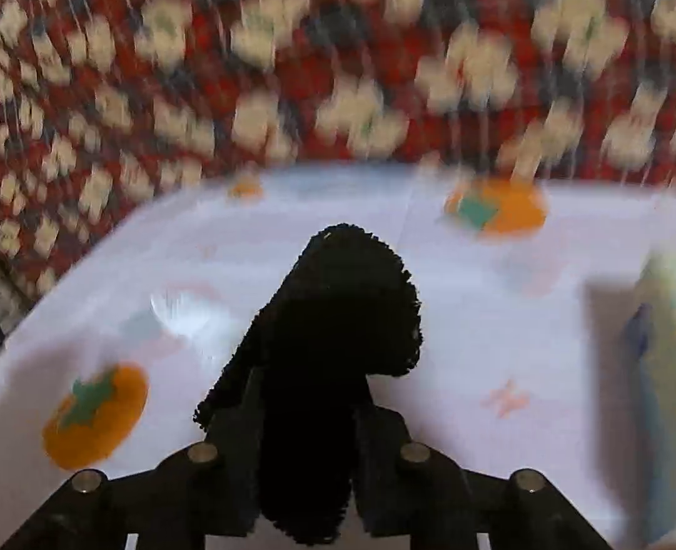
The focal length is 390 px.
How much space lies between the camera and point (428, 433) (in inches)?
6.11

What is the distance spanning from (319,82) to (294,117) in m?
0.043

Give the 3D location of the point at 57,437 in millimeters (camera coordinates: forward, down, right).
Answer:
(179, 103, -175)

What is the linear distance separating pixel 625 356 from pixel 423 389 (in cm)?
11.2

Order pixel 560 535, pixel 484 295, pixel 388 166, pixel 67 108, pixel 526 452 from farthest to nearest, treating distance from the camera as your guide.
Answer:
1. pixel 67 108
2. pixel 388 166
3. pixel 484 295
4. pixel 526 452
5. pixel 560 535

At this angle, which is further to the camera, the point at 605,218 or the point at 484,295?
the point at 605,218

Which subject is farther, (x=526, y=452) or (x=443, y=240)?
(x=443, y=240)

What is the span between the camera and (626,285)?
0.194 meters

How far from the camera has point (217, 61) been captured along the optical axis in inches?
11.46

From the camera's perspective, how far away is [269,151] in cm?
35.6

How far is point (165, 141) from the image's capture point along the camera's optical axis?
38.7 centimetres

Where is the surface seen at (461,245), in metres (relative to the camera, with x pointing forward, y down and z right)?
(0.263, -0.021, 0.088)

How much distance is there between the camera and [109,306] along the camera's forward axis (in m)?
0.289

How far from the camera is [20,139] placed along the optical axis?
447 mm

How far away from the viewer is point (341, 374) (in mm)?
105

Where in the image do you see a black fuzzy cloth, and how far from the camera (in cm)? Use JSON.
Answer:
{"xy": [337, 324], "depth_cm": 11.1}

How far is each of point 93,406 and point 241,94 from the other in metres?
0.282

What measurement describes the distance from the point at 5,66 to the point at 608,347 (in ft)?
2.406
